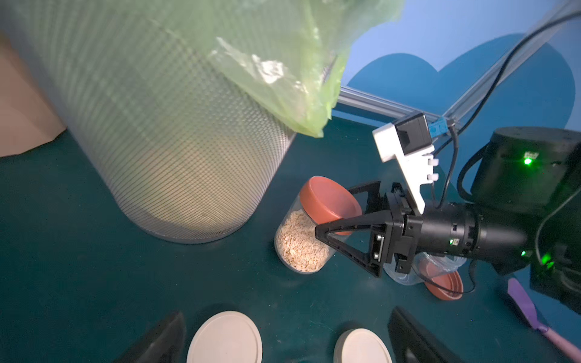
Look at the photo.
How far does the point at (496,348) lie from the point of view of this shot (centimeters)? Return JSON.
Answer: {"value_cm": 36.2}
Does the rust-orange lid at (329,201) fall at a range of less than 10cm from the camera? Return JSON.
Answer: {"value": false}
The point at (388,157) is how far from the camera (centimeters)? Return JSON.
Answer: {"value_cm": 18.9}
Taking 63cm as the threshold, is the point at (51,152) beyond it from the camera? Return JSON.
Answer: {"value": false}
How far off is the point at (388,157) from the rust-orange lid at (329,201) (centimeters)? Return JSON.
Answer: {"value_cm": 7.2}
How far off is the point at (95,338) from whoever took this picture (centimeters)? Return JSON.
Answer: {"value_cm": 19.8}
